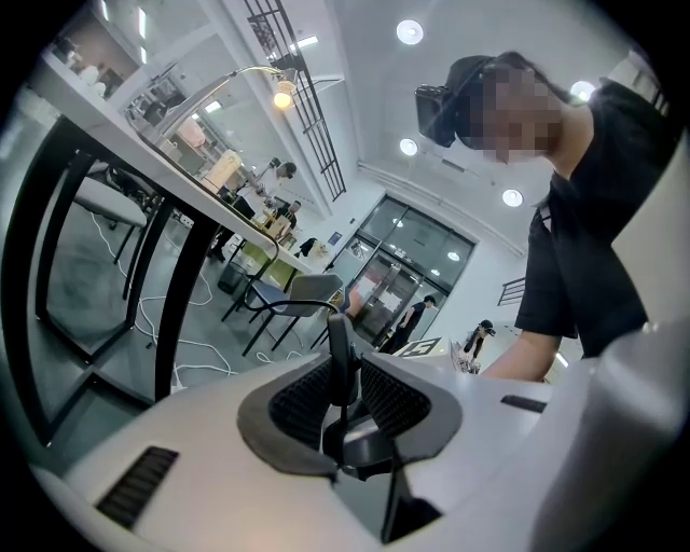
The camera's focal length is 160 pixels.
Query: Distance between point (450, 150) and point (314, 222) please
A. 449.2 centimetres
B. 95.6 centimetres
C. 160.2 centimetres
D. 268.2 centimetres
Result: A.
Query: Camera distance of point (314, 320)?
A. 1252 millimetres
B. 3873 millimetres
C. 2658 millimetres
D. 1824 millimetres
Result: C.
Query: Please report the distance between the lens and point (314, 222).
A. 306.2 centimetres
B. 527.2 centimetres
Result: B.
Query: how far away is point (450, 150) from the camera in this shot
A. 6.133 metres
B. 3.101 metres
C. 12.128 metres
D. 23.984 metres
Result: B.
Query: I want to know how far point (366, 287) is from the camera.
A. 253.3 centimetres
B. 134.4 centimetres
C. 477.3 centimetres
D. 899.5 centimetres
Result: C.
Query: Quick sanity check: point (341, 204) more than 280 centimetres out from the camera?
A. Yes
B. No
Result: A.
